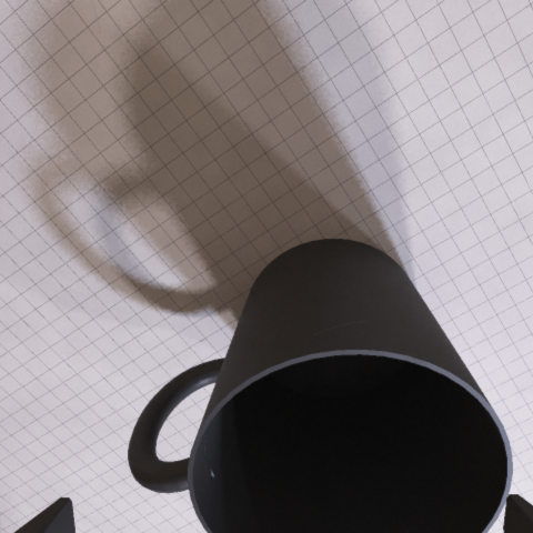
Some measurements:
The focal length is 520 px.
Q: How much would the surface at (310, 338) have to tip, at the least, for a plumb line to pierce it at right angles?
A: 86°
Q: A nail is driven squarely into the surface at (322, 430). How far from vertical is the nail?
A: 86°
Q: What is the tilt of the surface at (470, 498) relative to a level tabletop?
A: 86°
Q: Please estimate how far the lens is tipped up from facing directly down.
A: 24°
